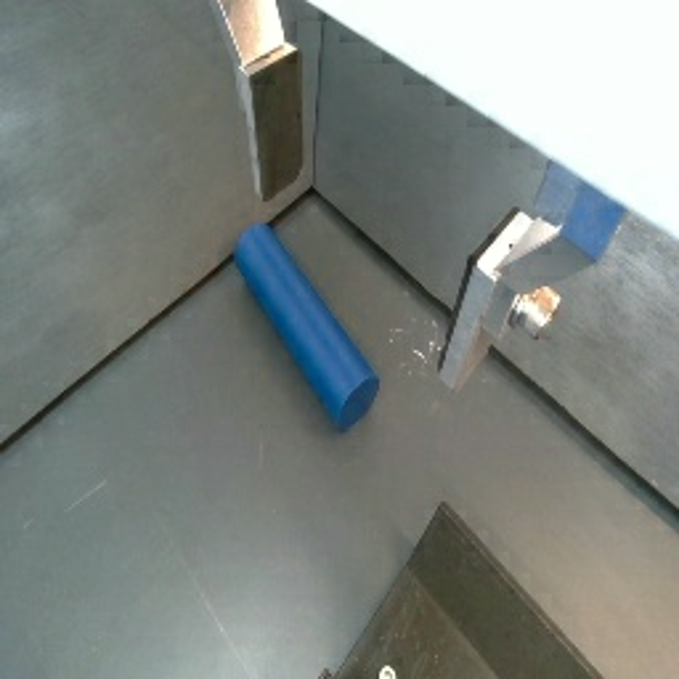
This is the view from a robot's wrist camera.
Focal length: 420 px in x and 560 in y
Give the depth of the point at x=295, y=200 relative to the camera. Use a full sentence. The camera is separated from the point at x=295, y=200 by 42.2 cm.
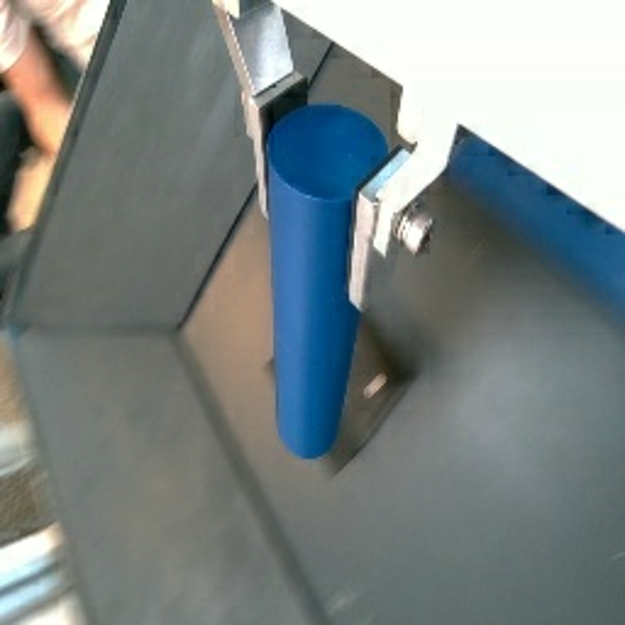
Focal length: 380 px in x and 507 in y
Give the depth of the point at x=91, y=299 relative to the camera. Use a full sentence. The camera is separated from the point at x=91, y=299 by 54.5 cm.
